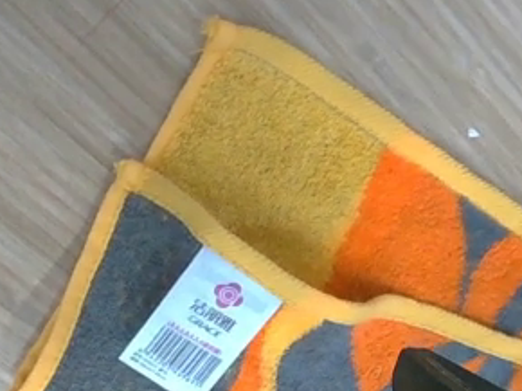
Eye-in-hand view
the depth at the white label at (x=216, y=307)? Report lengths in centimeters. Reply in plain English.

The range from the camera to the white label at (x=216, y=307) is 22.2 cm.

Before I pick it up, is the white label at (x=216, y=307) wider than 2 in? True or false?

False

